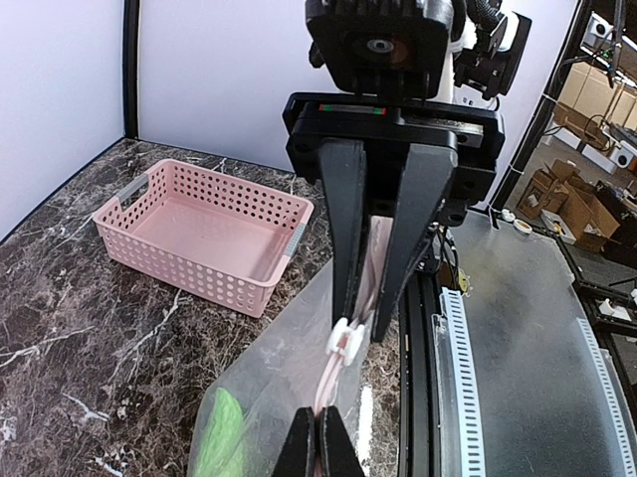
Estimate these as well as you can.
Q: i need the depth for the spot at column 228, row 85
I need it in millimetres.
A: 743 millimetres.
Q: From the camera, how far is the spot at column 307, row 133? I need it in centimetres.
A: 14.2 centimetres.
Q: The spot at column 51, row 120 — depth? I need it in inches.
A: 20.9 inches.
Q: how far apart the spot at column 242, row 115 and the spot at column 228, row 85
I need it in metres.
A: 0.082 metres.
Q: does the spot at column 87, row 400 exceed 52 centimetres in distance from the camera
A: Nope.
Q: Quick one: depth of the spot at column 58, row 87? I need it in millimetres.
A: 519 millimetres.
